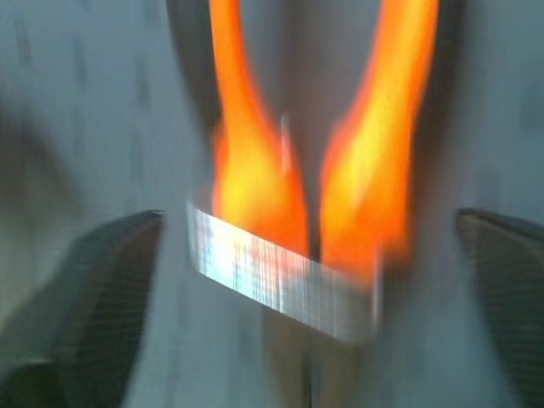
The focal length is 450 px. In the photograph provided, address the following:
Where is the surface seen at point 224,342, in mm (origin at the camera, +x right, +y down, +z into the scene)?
(-15, 43, 143)

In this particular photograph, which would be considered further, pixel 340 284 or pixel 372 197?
pixel 340 284

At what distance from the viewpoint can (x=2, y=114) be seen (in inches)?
5.83

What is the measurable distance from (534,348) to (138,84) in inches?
4.31

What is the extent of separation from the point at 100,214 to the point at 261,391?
0.252 feet

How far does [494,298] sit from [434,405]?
0.048 m

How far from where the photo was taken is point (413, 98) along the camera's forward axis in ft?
0.291

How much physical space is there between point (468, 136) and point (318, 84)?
0.113 ft

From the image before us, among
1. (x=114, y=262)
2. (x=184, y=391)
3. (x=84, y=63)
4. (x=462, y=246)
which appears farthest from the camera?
(x=184, y=391)

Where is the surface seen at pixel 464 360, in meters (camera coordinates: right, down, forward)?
(0.047, 0.038, 0.113)

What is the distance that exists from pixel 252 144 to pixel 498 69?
0.054 metres

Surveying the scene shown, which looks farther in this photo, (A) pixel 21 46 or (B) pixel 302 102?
(A) pixel 21 46

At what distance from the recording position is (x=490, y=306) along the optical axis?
0.089 m

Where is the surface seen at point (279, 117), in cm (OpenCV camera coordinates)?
(0.2, -2.1, 10.7)

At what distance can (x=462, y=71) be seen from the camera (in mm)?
92

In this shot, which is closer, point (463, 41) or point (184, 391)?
point (463, 41)

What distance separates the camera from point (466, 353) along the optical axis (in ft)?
0.368

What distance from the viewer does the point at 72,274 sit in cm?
6.8

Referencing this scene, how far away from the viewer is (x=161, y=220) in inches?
3.73

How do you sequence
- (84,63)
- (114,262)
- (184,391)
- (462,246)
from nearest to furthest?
1. (114,262)
2. (462,246)
3. (84,63)
4. (184,391)

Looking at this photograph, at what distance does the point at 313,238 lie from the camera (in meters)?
0.110

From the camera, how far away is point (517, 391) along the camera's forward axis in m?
0.083

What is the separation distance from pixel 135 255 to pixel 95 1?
0.078 metres
